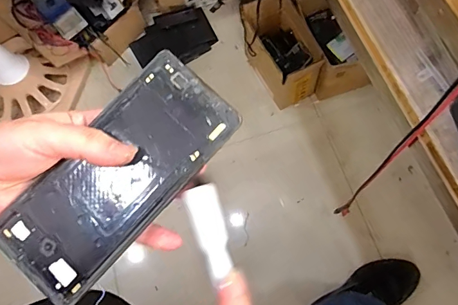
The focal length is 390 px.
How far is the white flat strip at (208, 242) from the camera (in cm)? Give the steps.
Edge pixels: (196, 184), (227, 277)
True span ≈ 5.8 cm
Span in the image = √((227 − 196)² + (277 − 184)²) = 98 px
Depth = focal length × true span ÷ span in the image = 390 × 5.8 ÷ 98 = 23.1 cm
